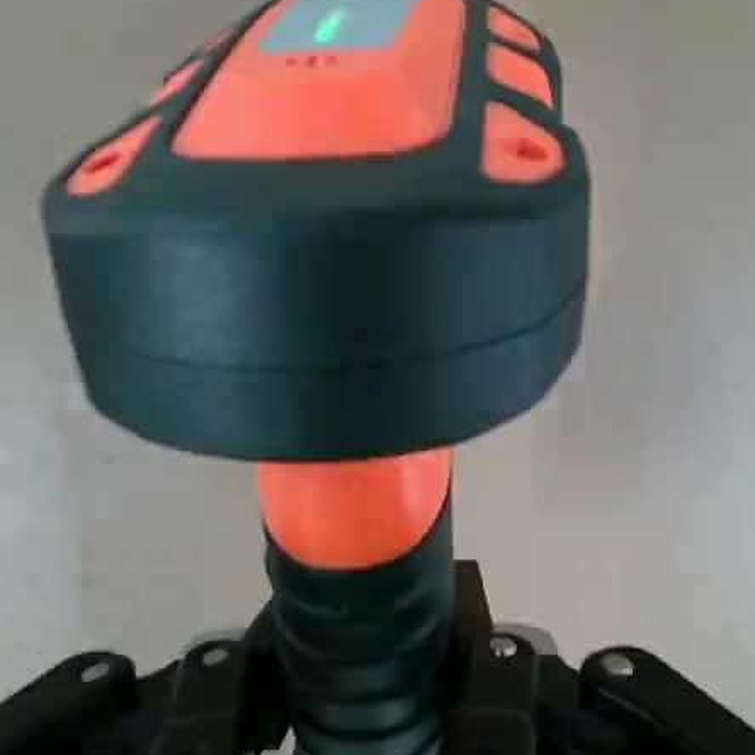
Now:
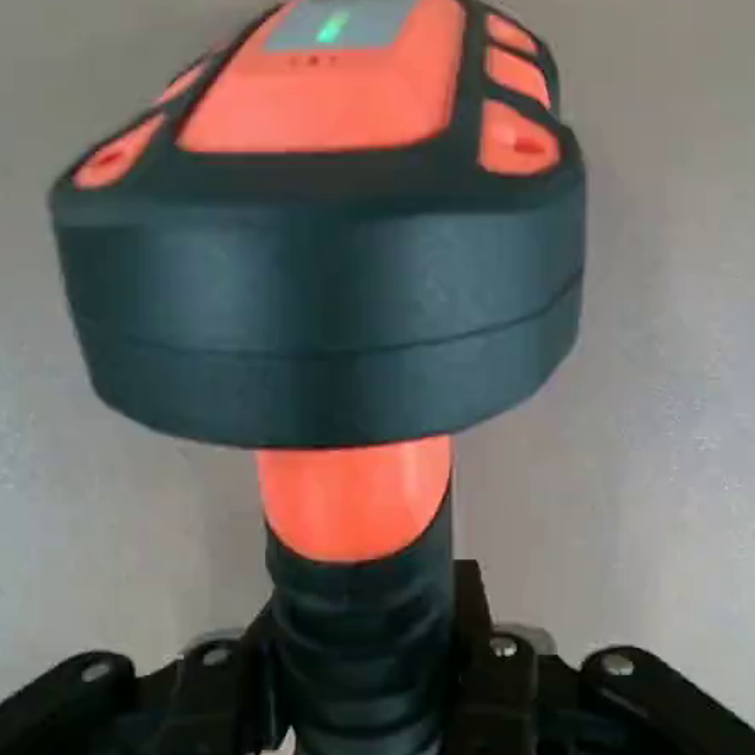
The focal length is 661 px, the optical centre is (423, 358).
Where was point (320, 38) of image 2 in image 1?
moved
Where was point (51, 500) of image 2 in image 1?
hidden
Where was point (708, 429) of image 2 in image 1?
[688, 355]
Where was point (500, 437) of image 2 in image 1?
hidden
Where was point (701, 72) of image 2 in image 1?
[676, 98]
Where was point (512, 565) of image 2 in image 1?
[546, 459]
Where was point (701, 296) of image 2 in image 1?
[680, 258]
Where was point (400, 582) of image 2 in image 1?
moved
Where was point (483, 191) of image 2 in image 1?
on the gripper
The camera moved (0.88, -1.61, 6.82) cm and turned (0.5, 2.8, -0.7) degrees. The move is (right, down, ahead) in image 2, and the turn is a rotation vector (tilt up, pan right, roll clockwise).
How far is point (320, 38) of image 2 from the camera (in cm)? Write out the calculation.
Match in image 1: it moved, so can't triangulate
Depth ~ 9.6 cm
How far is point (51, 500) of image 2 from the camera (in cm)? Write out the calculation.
Match in image 1: hidden, so can't triangulate
Depth ~ 17.8 cm
